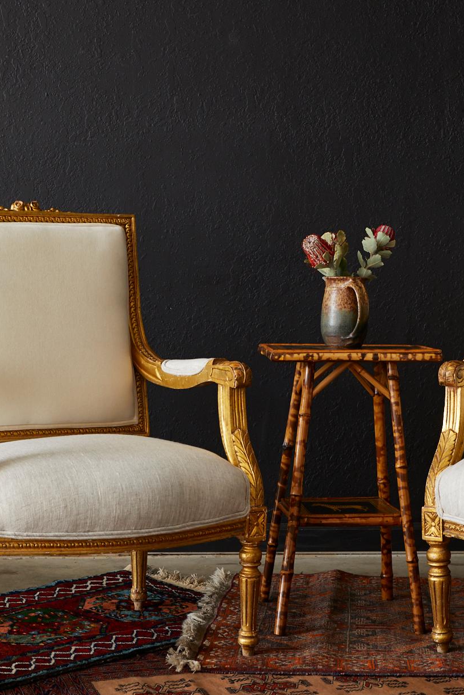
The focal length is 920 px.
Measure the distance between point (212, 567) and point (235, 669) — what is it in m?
0.99

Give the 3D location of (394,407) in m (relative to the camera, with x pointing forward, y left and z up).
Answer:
(2.45, -0.43, -0.16)

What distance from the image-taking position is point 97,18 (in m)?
3.24

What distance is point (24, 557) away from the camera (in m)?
3.25

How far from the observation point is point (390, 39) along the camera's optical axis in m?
3.31

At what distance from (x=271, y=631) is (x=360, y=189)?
1.65 meters

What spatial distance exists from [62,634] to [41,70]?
1.95 metres

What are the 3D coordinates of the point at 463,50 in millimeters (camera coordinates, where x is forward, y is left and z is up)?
(3326, -830, 1067)

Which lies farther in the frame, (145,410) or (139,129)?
(139,129)

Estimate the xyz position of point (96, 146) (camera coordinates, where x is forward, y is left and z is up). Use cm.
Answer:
(326, 48, 72)

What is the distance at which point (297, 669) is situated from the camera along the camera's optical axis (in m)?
2.15

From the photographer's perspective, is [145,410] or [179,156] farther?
[179,156]

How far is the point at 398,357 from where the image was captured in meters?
2.38

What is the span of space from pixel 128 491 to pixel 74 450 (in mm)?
203

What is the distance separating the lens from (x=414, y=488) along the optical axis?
337 centimetres

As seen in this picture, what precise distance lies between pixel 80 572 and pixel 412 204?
175cm

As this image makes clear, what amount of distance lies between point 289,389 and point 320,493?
1.32 feet

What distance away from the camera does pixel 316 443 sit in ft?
11.0

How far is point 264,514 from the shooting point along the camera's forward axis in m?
2.21

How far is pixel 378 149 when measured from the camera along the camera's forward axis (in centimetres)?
333

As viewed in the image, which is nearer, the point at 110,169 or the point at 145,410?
the point at 145,410
